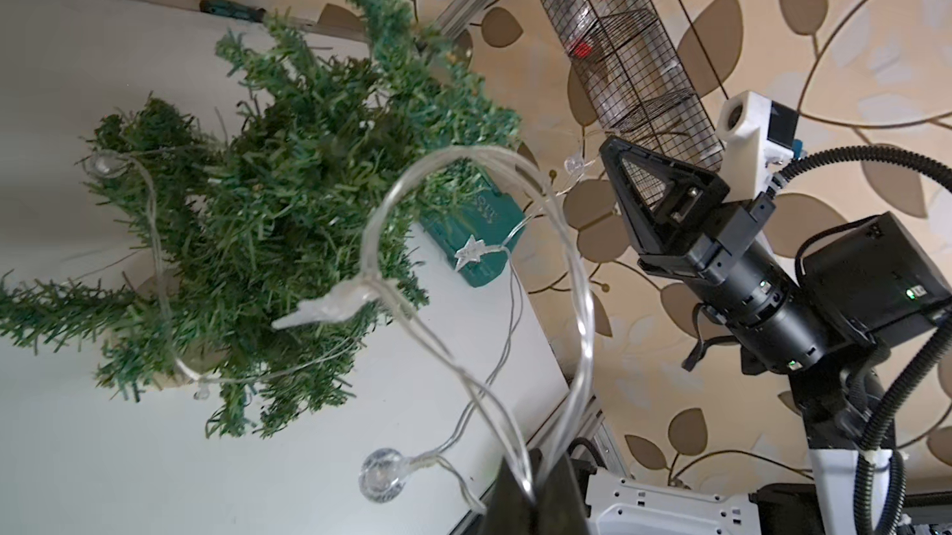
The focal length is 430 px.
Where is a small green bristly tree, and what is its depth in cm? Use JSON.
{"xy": [267, 200], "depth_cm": 24.2}
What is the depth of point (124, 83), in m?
0.463
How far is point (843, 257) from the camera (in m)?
0.293
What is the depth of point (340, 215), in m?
0.260
